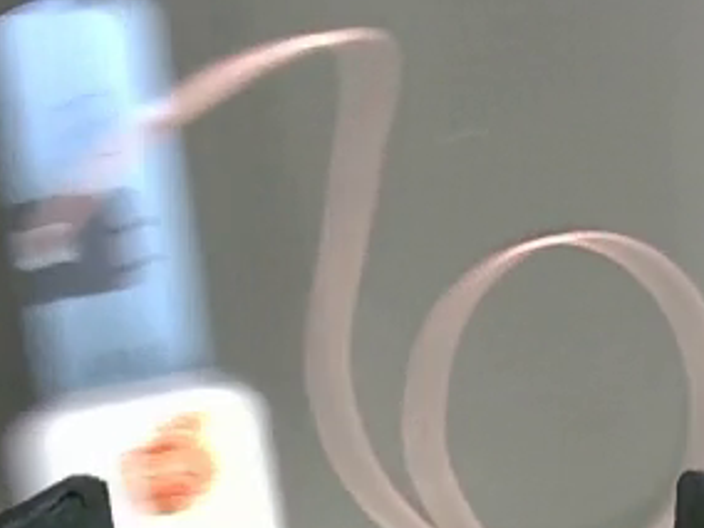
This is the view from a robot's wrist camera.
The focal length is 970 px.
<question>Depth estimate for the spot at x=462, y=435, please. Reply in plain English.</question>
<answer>About 35.8cm from the camera.</answer>
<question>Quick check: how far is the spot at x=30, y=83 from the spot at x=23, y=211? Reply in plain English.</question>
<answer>About 3.8cm.</answer>
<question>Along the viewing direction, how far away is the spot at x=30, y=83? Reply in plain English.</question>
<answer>Close to 29.9cm.</answer>
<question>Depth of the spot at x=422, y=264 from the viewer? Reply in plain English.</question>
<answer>Around 35.7cm.</answer>
